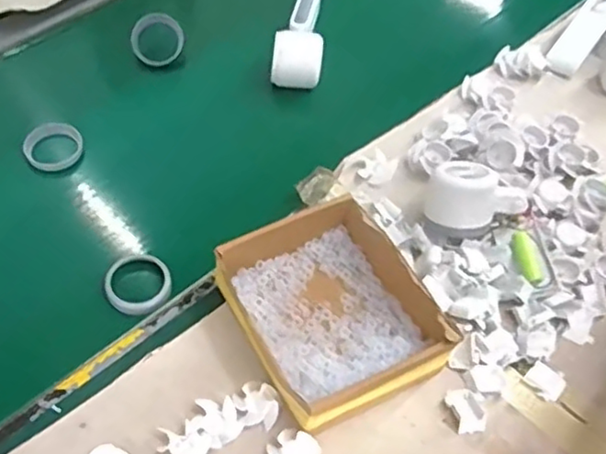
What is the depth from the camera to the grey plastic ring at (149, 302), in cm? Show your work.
Opposite edges: (103, 284), (172, 284)
True size across the line of sight ≈ 6.3 cm
Size in pixels = 172 - 103 = 69 px
Focal length ≈ 640 px
Depth = focal length · true size / size in pixels = 640 · 6.3 / 69 = 58.4 cm
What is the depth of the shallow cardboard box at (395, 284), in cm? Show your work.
Opposite edges: (283, 217), (385, 399)
True size across the line of sight ≈ 17.2 cm
Size in pixels = √((385 - 283)² + (399 - 217)²) = 209 px
Depth = focal length · true size / size in pixels = 640 · 17.2 / 209 = 52.7 cm
